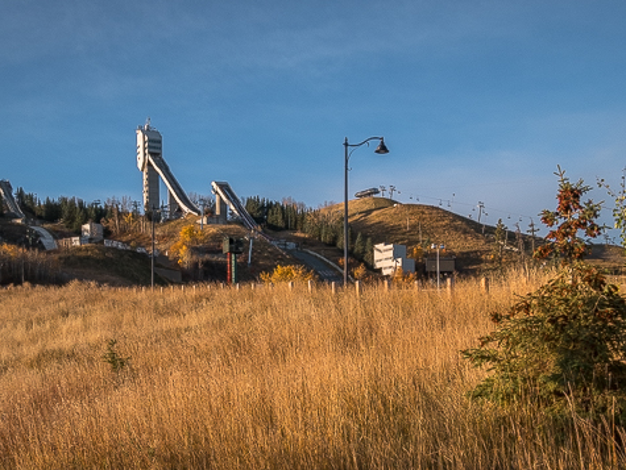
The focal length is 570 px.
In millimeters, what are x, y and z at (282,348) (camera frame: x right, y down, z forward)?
(-490, 1862, 9556)

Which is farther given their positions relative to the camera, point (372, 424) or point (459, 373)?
point (459, 373)

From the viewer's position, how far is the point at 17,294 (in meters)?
34.7

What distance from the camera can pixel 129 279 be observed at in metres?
62.7

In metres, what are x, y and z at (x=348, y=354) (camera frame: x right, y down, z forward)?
(0.47, 1.55, 7.47)

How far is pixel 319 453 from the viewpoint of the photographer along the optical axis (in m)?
4.33

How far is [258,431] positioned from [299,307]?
360 inches

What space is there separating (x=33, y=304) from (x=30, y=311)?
2.65 m

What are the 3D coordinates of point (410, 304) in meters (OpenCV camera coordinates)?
(2.13, 1.52, 12.44)

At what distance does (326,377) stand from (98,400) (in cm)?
325

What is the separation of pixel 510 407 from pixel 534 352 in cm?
51

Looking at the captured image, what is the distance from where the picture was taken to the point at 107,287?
116 feet

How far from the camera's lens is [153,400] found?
264 inches

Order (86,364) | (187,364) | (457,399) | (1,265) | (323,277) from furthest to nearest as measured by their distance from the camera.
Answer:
(323,277) → (1,265) → (86,364) → (187,364) → (457,399)

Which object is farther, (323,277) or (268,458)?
(323,277)

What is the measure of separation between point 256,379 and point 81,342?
1094 centimetres

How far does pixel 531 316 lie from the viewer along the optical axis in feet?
14.7

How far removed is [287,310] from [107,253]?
59.7 m

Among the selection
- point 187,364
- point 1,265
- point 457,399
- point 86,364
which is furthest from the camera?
point 1,265

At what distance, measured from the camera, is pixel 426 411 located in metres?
4.89

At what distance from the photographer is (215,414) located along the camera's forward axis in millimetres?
5734

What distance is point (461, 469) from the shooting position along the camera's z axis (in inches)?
140

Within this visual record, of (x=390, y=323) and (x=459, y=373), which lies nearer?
(x=459, y=373)
